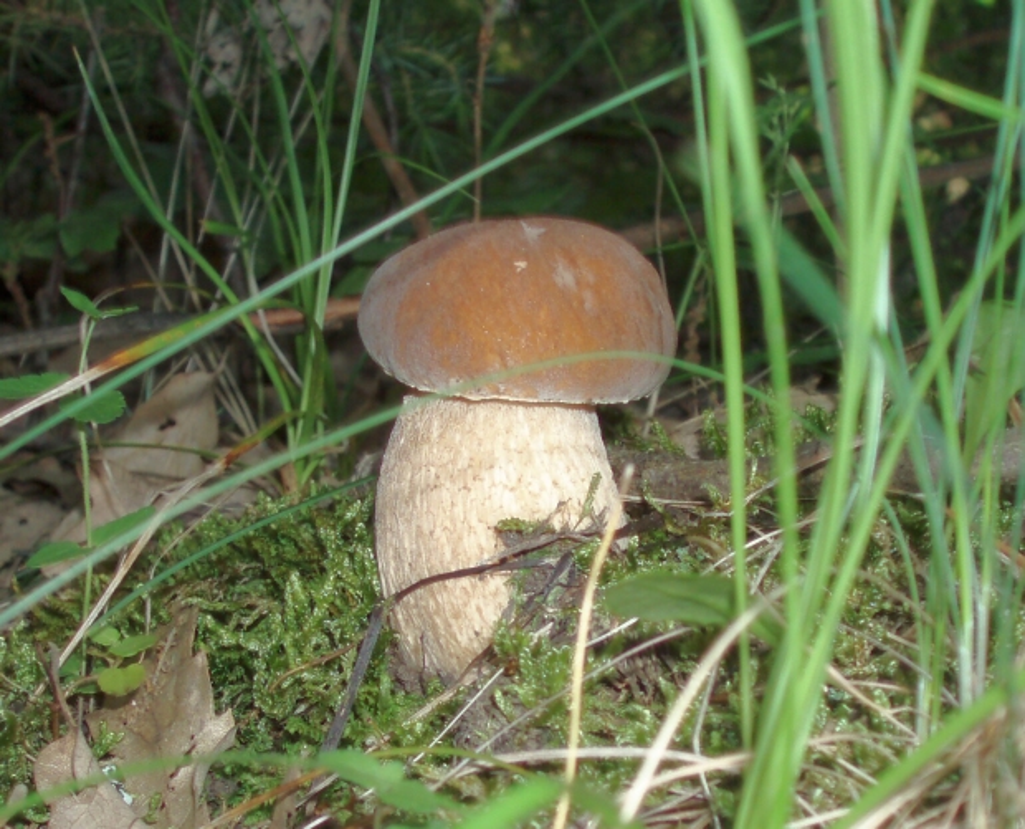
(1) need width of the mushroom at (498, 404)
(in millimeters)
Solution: To fit around the mushroom at (498, 404), the fingers should spread 68 millimetres.
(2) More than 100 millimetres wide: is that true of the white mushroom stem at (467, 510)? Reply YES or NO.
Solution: NO
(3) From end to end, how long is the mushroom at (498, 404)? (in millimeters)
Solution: Judging from the image, the mushroom at (498, 404) is about 129 millimetres long.
